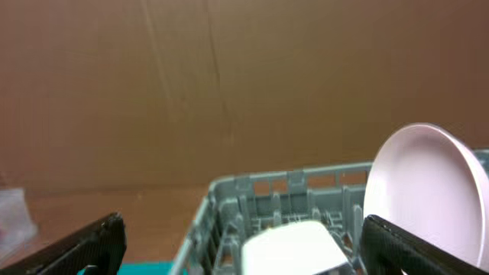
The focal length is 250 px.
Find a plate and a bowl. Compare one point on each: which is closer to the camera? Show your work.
Plate: pixel (420, 190), depth: about 27.8 cm
Bowl: pixel (294, 248), depth: about 23.7 cm
Depths: 23.7 < 27.8
Closer to the camera: bowl
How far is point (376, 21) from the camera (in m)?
0.524
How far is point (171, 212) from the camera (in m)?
0.577
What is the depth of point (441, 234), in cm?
24.4
